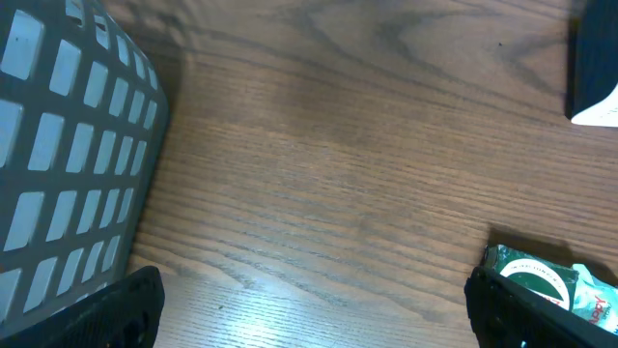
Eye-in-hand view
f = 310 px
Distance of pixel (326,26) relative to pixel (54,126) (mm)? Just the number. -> 230
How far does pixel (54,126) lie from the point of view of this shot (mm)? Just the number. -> 143
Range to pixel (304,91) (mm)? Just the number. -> 288
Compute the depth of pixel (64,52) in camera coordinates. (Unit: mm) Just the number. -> 140
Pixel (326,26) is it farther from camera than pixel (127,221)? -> Yes
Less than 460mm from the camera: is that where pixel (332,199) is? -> Yes
